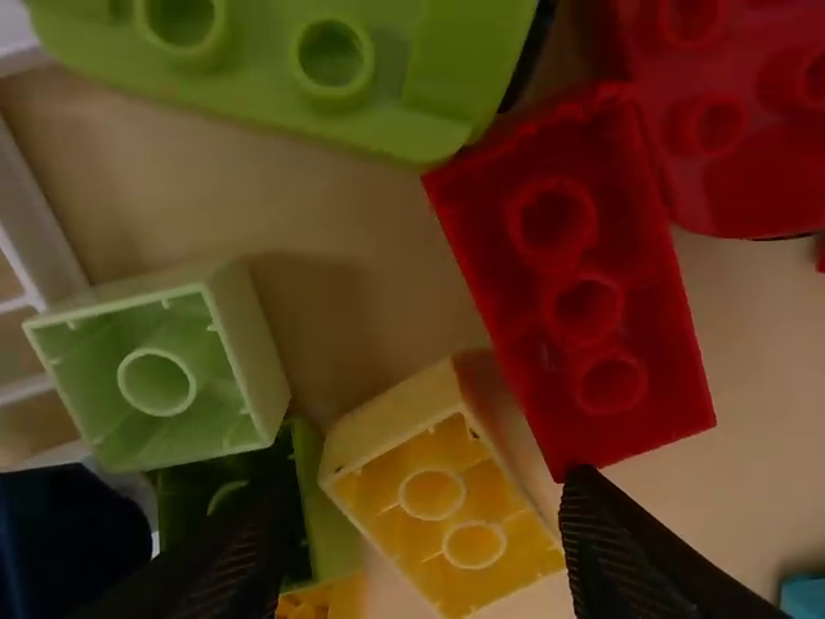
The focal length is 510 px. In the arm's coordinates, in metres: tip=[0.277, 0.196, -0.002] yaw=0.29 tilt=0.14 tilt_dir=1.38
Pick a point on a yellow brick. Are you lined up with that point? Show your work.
Yellow brick: pixel (451, 516)
Going straight down, the gripper lands at: (424, 476)
Error right in the image: about 0.006 m
Error up in the image: about -0.009 m
Image right, in the arm's axes = (cos(yaw), sin(yaw)) = (cos(0.29), sin(0.29)) = (0.958, 0.286)
Image up, in the arm's axes = (-sin(yaw), cos(yaw)) = (-0.286, 0.958)
Move = error right * image right + error up * image up = 0.006 * (0.958, 0.286) + (-0.009) * (-0.286, 0.958) = (0.008, -0.007) m
Target = tip + move = (0.277, 0.196) + (0.008, -0.007) = (0.285, 0.189) m
Distance to move = sqrt(0.008^2 + (-0.007)^2) = 0.011 m
Lined up (within 0.02 m)? 0.011 < 0.02, so yes
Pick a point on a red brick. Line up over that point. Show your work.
Red brick: pixel (594, 284)
Going straight down, the gripper lands at: (424, 476)
Error right in the image: about 0.030 m
Error up in the image: about 0.040 m
Image right, in the arm's axes = (cos(yaw), sin(yaw)) = (cos(0.29), sin(0.29)) = (0.958, 0.286)
Image up, in the arm's axes = (-sin(yaw), cos(yaw)) = (-0.286, 0.958)
Move = error right * image right + error up * image up = 0.030 * (0.958, 0.286) + 0.040 * (-0.286, 0.958) = (0.017, 0.047) m
Target = tip + move = (0.277, 0.196) + (0.017, 0.047) = (0.294, 0.243) m
Distance to move = sqrt(0.017^2 + 0.047^2) = 0.050 m
Lined up to begin with (within 0.02 m)? 0.050 >= 0.02, so no
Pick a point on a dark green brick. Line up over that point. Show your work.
Dark green brick: pixel (329, 529)
Going straight down, the gripper lands at: (424, 476)
Error right in the image: about -0.021 m
Error up in the image: about -0.017 m
Image right, in the arm's axes = (cos(yaw), sin(yaw)) = (cos(0.29), sin(0.29)) = (0.958, 0.286)
Image up, in the arm's axes = (-sin(yaw), cos(yaw)) = (-0.286, 0.958)
Move = error right * image right + error up * image up = -0.021 * (0.958, 0.286) + (-0.017) * (-0.286, 0.958) = (-0.015, -0.022) m
Target = tip + move = (0.277, 0.196) + (-0.015, -0.022) = (0.262, 0.174) m
Distance to move = sqrt((-0.015)^2 + (-0.022)^2) = 0.027 m
Lined up to begin with (within 0.02 m)? 0.027 >= 0.02, so no
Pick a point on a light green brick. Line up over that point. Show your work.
Light green brick: pixel (163, 368)
Going straight down, the gripper lands at: (424, 476)
Error right in the image: about -0.049 m
Error up in the image: about 0.023 m
Image right, in the arm's axes = (cos(yaw), sin(yaw)) = (cos(0.29), sin(0.29)) = (0.958, 0.286)
Image up, in the arm's axes = (-sin(yaw), cos(yaw)) = (-0.286, 0.958)
Move = error right * image right + error up * image up = -0.049 * (0.958, 0.286) + 0.023 * (-0.286, 0.958) = (-0.054, 0.008) m
Target = tip + move = (0.277, 0.196) + (-0.054, 0.008) = (0.223, 0.204) m
Distance to move = sqrt((-0.054)^2 + 0.008^2) = 0.055 m
Lined up to begin with (within 0.02 m)? 0.055 >= 0.02, so no
